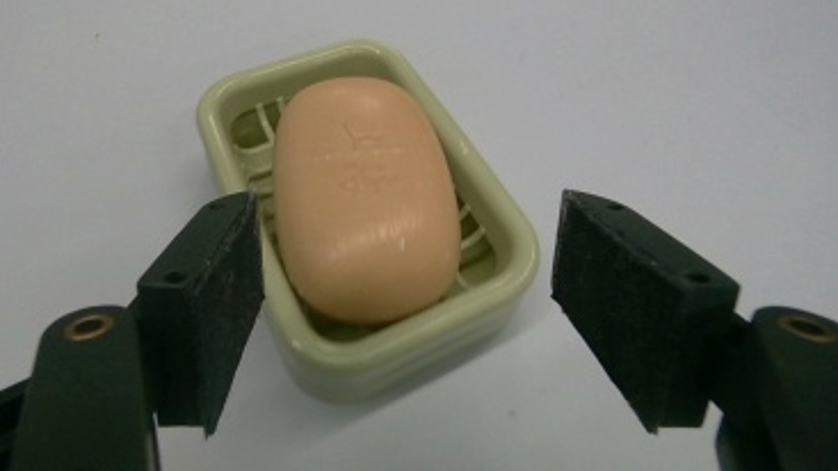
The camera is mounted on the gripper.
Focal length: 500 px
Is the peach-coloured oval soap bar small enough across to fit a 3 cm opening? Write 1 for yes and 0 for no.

0

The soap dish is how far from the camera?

13.2 cm.

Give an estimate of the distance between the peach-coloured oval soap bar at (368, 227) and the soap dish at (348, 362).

3.7 cm.

